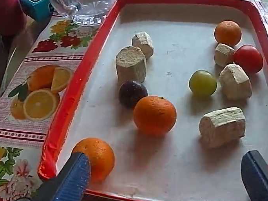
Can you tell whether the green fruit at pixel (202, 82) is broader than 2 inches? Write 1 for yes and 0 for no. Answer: 0
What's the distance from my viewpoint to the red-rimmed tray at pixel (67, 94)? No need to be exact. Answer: Approx. 8 inches
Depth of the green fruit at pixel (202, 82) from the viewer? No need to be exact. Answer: Approx. 9 inches
